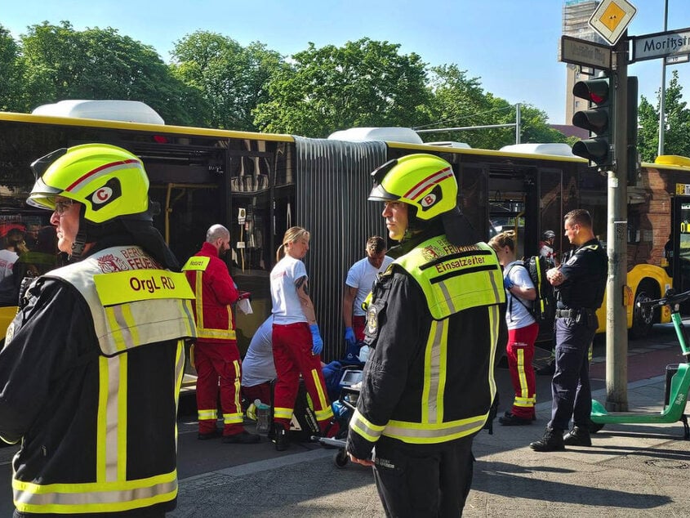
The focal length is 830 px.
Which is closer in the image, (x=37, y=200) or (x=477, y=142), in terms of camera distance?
(x=37, y=200)

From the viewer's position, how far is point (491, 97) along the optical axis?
65.6 metres

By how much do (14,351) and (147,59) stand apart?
45.1m

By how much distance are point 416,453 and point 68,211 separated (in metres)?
1.52

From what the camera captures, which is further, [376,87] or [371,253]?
[376,87]

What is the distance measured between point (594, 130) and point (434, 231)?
4.76 m

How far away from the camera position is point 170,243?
859cm

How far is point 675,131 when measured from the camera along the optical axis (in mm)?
43238

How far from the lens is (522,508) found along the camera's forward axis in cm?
522

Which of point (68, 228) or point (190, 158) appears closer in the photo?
point (68, 228)

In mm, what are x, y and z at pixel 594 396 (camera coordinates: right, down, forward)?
(2652, 1460, 8844)

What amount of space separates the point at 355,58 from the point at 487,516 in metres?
35.0

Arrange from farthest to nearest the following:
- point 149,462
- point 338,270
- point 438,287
point 338,270 > point 438,287 > point 149,462

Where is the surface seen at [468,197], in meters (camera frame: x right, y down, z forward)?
(1.61, -0.81, 10.90)

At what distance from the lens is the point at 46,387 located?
7.55 feet

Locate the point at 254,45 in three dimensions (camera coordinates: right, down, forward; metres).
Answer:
(-6.92, -16.31, 63.57)

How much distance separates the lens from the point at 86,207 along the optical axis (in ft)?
8.46

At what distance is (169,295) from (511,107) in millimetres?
69700

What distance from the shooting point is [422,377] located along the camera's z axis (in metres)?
3.14

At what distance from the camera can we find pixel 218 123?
54.9 m

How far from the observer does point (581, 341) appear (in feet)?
21.4

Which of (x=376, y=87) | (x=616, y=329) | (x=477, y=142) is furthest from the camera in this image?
(x=477, y=142)

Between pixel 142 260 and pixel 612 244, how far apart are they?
5.74 meters
